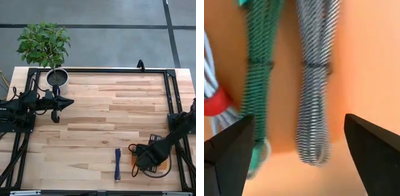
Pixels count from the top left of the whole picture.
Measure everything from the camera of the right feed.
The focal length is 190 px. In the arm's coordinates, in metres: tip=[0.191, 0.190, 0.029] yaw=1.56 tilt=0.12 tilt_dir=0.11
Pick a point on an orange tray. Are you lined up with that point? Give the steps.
Orange tray: at (381, 52)
Going straight down, the gripper lands at: (299, 101)
Error right in the picture ≈ 0.057 m
Error up in the picture ≈ 0.028 m
Picture right, in the arm's axes = (cos(yaw), sin(yaw)) = (cos(1.56), sin(1.56)) = (0.011, 1.000)
Picture up, in the arm's axes = (-sin(yaw), cos(yaw)) = (-1.000, 0.011)
Move = error right × picture right + error up × picture up = 0.057 × (0.011, 1.000) + 0.028 × (-1.000, 0.011) = (-0.027, 0.057) m
Target = tip + move = (0.191, 0.190) + (-0.027, 0.057) = (0.164, 0.247) m
Length of the move = √((-0.027)² + 0.057²) = 0.063 m
Lined up (within 0.02 m)? 0.063 ≥ 0.02, so no
